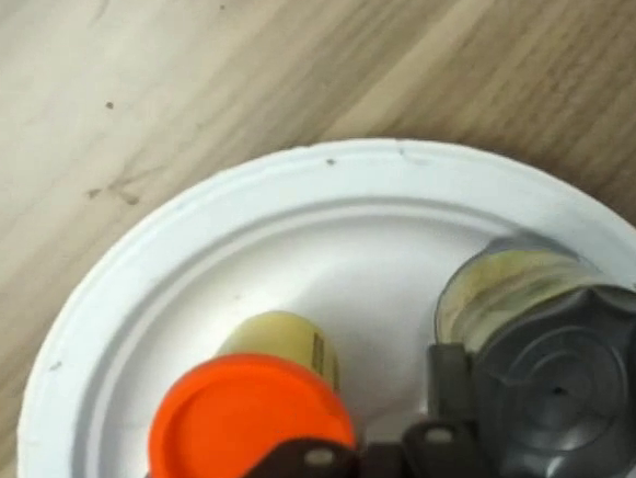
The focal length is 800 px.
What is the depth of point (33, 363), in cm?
25.0
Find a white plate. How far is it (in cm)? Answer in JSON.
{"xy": [331, 230], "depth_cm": 23.0}
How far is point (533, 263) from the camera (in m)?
0.191
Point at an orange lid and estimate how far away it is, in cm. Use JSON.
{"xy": [249, 402], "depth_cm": 19.5}
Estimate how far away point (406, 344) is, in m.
0.247
